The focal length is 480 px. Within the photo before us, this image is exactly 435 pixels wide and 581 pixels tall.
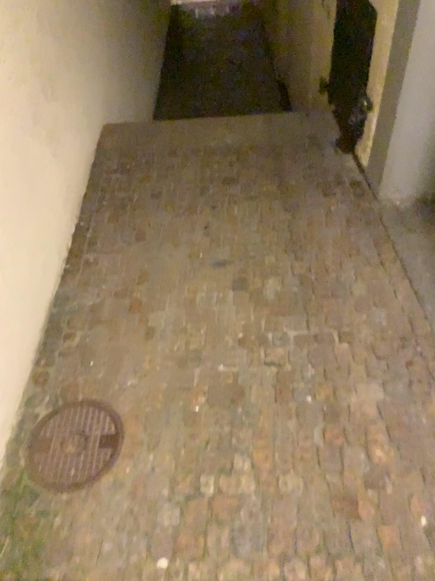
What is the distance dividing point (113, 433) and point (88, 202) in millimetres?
1204

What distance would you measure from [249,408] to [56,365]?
68 cm

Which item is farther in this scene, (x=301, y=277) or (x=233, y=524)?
(x=301, y=277)

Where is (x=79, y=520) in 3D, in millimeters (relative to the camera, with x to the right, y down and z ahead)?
(-368, 631, 1281)

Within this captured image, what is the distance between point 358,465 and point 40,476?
90cm

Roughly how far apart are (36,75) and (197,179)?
0.84 m

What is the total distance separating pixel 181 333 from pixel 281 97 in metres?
3.77

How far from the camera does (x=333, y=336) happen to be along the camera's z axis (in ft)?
5.31

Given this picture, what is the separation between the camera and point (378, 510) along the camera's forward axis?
4.05ft

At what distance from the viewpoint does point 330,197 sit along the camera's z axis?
7.05 ft

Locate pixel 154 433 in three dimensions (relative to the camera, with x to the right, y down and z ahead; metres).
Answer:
(-0.19, 0.45, 1.44)

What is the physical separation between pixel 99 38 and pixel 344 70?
1.49m

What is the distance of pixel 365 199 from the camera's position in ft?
6.93

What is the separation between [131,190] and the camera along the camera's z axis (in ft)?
7.55

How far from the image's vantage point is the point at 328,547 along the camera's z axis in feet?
3.89

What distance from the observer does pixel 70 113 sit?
2.19 m

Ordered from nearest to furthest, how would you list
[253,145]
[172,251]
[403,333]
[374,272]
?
1. [403,333]
2. [374,272]
3. [172,251]
4. [253,145]

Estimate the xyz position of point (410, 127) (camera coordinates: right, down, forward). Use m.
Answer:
(0.74, -0.60, 1.81)

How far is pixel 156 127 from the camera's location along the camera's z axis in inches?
107

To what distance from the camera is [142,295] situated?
182 cm

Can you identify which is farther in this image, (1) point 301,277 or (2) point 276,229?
(2) point 276,229

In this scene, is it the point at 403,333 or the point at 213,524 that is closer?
the point at 213,524

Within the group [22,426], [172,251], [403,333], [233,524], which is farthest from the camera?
[172,251]
